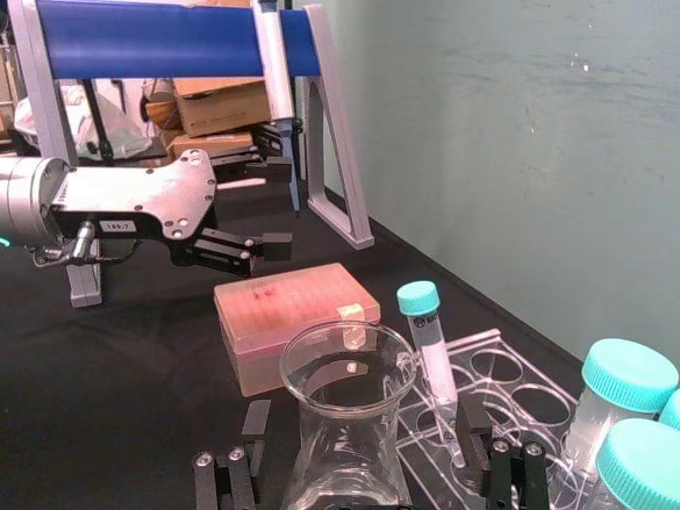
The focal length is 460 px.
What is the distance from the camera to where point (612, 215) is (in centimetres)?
70.9

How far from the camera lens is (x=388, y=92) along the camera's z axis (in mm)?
1208

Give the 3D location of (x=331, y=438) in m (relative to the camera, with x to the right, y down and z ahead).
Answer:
(-0.003, 0.058, 0.144)

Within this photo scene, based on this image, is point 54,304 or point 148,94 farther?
point 148,94

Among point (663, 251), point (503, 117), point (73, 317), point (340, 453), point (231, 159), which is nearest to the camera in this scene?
point (340, 453)

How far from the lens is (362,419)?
13.6 cm

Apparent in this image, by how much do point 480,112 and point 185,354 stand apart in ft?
2.537

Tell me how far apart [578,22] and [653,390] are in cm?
70.5

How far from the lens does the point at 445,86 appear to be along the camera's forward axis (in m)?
1.000

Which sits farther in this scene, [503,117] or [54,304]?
[503,117]

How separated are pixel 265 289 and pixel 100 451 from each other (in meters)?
0.159

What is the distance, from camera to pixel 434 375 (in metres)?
0.253

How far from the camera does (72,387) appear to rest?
34.9 cm

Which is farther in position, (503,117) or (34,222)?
(503,117)

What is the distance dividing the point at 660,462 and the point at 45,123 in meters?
0.482

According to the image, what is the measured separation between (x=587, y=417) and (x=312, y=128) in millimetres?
494

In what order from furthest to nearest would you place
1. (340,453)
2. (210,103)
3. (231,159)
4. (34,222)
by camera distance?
(210,103) → (231,159) → (34,222) → (340,453)

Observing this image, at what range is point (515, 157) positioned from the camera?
2.827 feet

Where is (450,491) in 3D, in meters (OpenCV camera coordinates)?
(0.066, 0.142, 0.272)

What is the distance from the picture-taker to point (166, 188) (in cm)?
29.2

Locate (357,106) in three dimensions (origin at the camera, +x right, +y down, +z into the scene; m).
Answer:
(0.053, -0.449, 1.379)

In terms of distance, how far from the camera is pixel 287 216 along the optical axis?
65.8 cm

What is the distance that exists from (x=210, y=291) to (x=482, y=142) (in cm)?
67.9
